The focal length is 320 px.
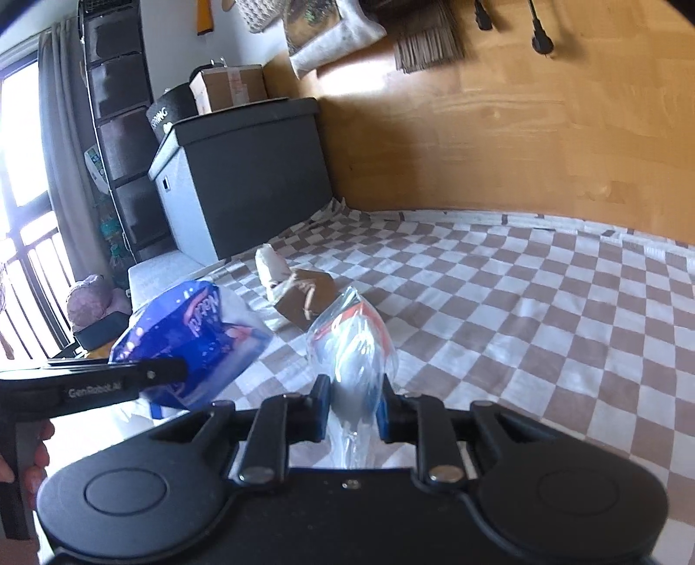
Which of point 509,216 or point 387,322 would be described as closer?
point 387,322

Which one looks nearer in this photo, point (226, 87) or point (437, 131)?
point (437, 131)

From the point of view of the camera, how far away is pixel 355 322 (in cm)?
14.5

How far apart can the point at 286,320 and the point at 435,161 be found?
0.420 metres

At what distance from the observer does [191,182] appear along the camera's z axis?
60.0 cm

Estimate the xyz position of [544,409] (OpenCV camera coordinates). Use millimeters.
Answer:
(146, 83, 209)

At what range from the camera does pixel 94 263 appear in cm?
137.9

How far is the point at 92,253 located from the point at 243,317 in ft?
5.943

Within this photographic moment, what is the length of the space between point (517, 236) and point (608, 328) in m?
0.254

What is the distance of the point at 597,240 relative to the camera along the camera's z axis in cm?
38.9

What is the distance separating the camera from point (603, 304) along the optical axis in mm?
290

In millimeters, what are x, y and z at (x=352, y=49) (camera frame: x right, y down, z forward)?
(-4, -490, 490)

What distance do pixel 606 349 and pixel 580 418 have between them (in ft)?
0.307

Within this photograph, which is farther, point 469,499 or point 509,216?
point 509,216

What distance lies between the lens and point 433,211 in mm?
633

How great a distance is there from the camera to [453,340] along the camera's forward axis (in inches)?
12.34

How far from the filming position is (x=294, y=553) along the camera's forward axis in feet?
0.122

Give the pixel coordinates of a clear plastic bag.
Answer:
[354,347]
